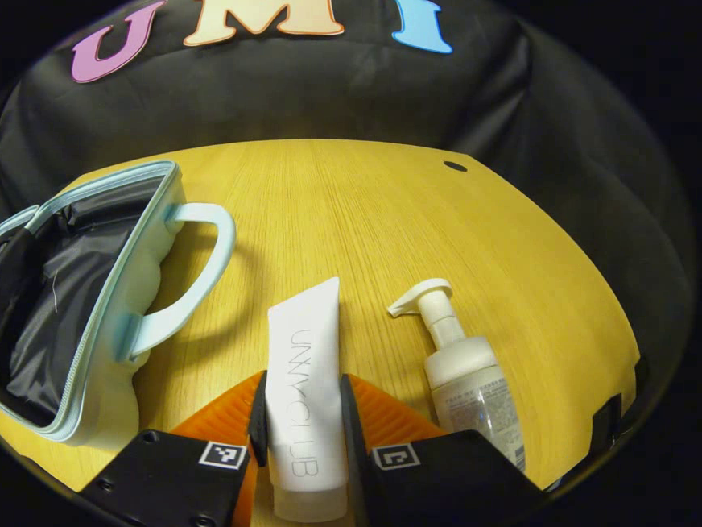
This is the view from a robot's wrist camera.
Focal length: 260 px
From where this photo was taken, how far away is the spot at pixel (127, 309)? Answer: 97mm
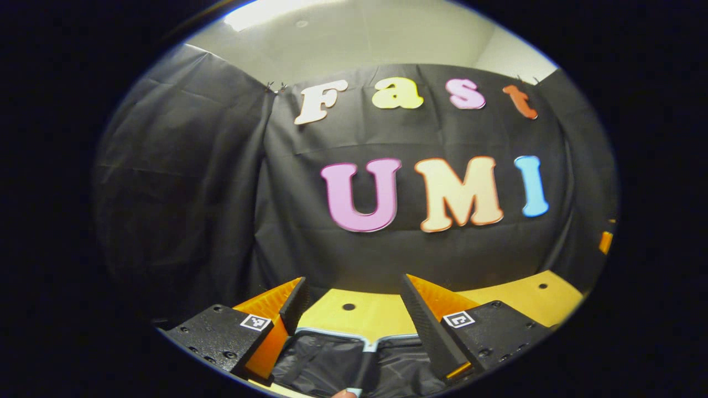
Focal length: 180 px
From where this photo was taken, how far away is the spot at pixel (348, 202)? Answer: 694mm
